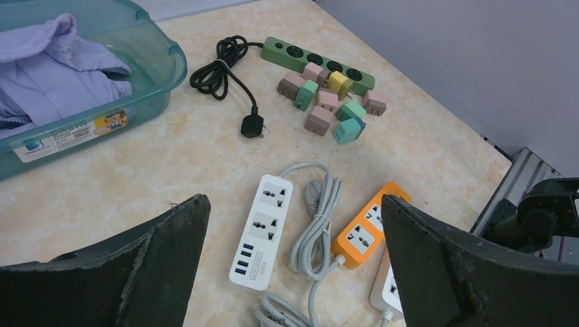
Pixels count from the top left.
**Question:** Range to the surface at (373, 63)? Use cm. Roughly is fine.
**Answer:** 73 cm

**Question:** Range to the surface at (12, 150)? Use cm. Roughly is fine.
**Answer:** 32 cm

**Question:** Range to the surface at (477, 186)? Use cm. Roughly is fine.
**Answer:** 58 cm

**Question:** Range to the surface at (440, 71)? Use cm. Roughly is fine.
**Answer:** 75 cm

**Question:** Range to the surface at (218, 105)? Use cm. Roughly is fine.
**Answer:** 52 cm

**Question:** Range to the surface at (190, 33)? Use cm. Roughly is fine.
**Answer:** 61 cm

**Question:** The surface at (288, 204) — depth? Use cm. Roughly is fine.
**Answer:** 41 cm

